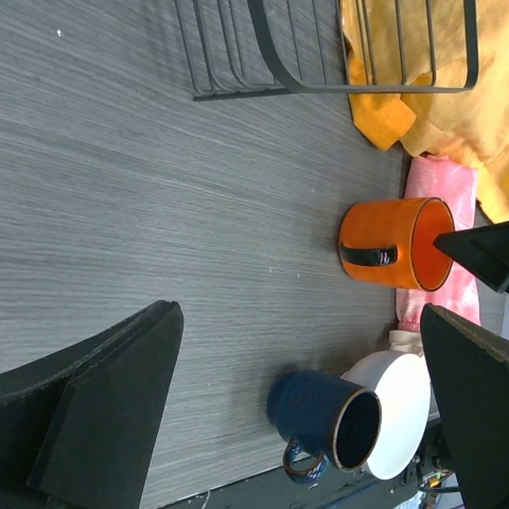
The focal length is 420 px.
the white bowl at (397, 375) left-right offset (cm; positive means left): -9
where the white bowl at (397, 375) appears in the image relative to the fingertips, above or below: below
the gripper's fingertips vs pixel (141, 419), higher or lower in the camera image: higher
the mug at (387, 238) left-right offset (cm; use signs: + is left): -7
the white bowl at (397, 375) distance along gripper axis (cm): 8
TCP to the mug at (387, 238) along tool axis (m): 0.16
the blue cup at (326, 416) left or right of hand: right
